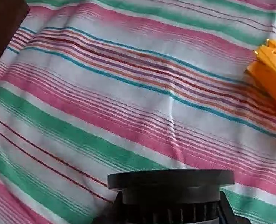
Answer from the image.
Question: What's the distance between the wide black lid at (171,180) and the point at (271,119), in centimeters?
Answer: approximately 10.1cm

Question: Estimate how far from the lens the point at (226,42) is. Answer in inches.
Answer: approximately 6.9in

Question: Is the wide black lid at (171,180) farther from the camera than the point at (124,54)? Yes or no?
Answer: no

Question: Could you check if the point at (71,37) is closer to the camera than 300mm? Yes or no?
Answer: yes

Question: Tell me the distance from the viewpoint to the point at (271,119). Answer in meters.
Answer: approximately 0.137m

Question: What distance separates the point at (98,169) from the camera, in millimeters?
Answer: approximately 137mm

